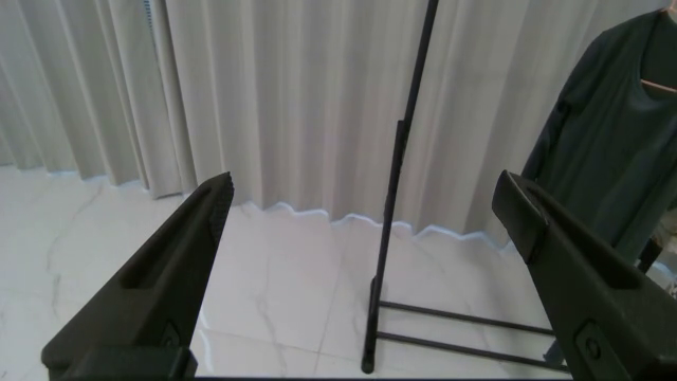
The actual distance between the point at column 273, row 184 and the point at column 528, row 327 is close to 1.26 metres.
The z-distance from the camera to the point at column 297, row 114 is 1.54 metres.
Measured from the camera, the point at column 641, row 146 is 0.74 metres away.
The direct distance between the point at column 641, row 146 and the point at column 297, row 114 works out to 1.18 metres.
